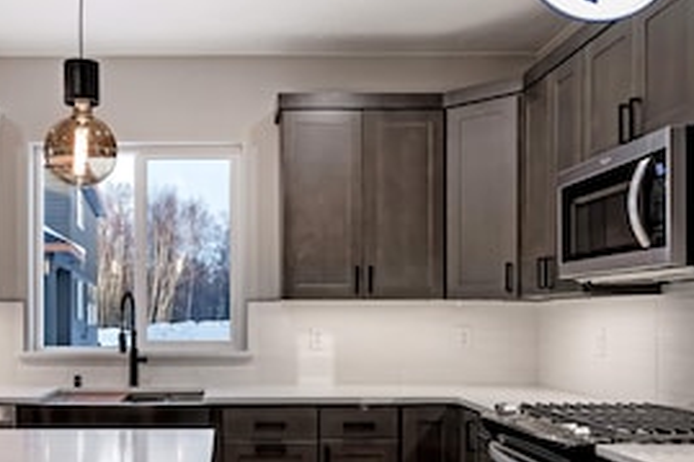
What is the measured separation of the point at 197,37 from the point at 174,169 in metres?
0.73

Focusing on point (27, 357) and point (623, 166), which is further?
point (27, 357)

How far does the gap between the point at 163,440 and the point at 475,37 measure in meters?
2.90

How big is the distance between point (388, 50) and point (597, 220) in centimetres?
194

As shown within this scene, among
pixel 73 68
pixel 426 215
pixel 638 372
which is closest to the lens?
pixel 73 68

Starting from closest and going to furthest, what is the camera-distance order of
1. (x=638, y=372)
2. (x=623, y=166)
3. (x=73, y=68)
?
(x=73, y=68) < (x=623, y=166) < (x=638, y=372)

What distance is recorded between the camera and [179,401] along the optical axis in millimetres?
4321

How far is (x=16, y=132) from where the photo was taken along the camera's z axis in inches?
191

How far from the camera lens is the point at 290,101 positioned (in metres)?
4.73

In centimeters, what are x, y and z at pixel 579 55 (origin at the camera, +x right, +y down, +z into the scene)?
(88, -67, 388)

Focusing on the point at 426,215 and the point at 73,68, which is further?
the point at 426,215

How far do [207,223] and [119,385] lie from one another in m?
1.01

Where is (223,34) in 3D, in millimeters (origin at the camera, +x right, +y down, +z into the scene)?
(-628, -963, 4683)

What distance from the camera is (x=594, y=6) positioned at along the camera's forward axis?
313 cm

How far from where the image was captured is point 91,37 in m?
4.63

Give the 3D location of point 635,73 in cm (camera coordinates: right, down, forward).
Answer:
(95, -51, 335)

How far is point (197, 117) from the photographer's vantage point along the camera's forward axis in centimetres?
498

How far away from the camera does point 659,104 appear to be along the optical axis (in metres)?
3.18

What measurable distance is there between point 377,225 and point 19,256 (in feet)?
6.23

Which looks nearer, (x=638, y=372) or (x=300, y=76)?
(x=638, y=372)

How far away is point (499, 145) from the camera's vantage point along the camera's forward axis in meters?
4.60

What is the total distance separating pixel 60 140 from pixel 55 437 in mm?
940

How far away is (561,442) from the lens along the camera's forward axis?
2827 mm
